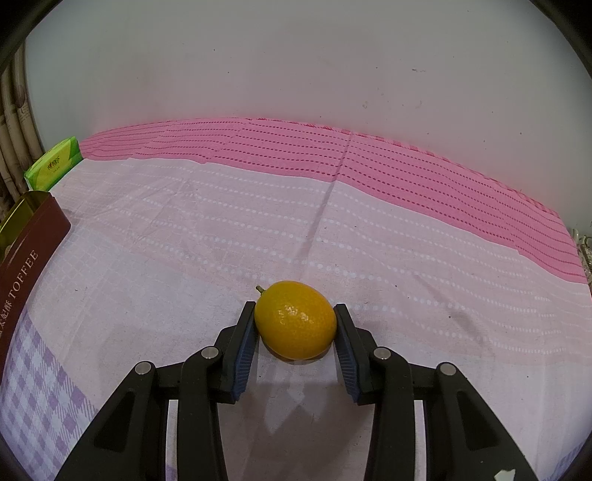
1. Out of the surface at [302, 278] and the surface at [348, 120], which one is the farther away?
the surface at [348, 120]
2. Answer this for the image: the surface at [245, 74] closer to the camera than the surface at [355, 71]? Write 1 for yes and 0 for no.
0
3. the depth at the surface at [149, 79] (centimetres)?
29.4 cm
